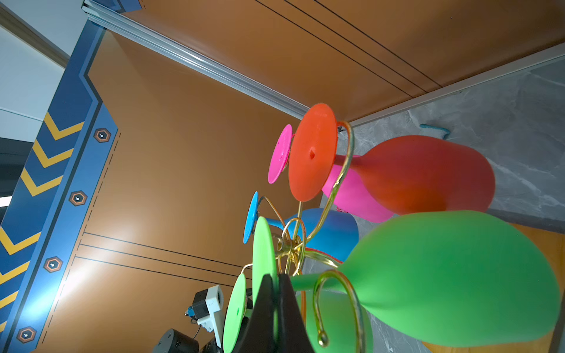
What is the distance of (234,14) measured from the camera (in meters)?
0.480

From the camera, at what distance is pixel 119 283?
65.2cm

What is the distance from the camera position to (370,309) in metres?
0.110

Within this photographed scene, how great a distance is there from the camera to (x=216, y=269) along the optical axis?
2.422 ft

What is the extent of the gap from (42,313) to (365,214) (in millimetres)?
952

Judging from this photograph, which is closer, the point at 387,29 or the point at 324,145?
the point at 324,145

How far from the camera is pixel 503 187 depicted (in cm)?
30.5

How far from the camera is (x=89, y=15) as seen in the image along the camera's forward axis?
615 mm

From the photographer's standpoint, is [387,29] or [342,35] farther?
[342,35]

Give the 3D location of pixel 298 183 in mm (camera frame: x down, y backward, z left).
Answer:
(10, -173, -20)

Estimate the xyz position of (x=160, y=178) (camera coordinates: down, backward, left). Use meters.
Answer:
(0.025, -0.686, 0.399)

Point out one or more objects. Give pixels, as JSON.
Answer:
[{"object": "wire curl", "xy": [356, 307]}, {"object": "bowl", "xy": [458, 275]}]

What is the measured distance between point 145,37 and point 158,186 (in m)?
0.462

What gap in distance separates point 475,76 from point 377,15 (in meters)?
0.238

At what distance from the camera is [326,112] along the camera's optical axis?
15.6cm

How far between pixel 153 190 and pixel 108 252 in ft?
0.745

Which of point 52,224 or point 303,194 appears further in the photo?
point 52,224

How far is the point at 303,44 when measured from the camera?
1.631 ft
